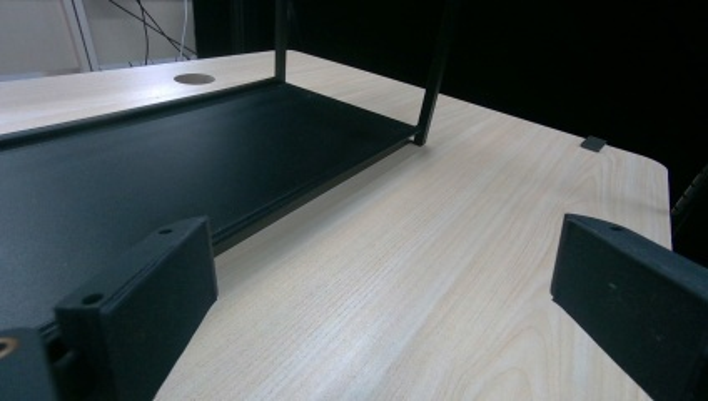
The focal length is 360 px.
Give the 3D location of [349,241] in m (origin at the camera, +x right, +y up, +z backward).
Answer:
(-0.003, -0.025, -0.222)

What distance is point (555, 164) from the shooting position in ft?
1.156

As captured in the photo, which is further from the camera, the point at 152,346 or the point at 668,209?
the point at 668,209

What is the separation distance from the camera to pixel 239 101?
1.202 feet

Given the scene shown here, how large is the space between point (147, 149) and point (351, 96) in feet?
0.858

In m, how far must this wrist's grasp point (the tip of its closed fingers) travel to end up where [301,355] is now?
0.079

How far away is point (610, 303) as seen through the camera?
0.256 feet

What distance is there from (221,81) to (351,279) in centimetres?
37.1

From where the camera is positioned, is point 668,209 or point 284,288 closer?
point 284,288

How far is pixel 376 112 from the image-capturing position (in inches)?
16.54

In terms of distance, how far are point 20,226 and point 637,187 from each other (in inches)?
17.97

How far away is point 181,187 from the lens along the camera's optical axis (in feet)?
0.760

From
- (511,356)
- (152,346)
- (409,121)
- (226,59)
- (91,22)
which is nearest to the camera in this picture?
(152,346)

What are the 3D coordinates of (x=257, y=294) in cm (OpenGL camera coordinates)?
(-4.8, -4.7, -18.0)

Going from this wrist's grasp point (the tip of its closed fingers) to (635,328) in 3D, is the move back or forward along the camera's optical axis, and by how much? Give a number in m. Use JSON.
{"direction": "back", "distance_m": 0.042}

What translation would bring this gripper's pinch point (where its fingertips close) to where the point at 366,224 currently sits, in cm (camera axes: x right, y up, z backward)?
(-0.2, -0.8, -12.4)

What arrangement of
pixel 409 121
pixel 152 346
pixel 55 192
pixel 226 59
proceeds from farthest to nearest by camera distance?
1. pixel 226 59
2. pixel 409 121
3. pixel 55 192
4. pixel 152 346

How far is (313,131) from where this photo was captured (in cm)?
32.5

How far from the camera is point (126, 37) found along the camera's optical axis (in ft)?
4.804

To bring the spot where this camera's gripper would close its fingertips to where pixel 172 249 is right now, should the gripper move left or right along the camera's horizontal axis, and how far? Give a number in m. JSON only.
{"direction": "left", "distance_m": 0.047}

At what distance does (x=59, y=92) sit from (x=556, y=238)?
48.1 centimetres

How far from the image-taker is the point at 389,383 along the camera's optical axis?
0.149m

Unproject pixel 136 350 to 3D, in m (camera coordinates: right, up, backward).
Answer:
(-0.037, -0.025, -0.061)

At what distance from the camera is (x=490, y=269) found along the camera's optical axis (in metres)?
0.213

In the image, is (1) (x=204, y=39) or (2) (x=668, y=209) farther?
(1) (x=204, y=39)

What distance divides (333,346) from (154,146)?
0.209m

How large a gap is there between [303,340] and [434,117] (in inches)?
12.96
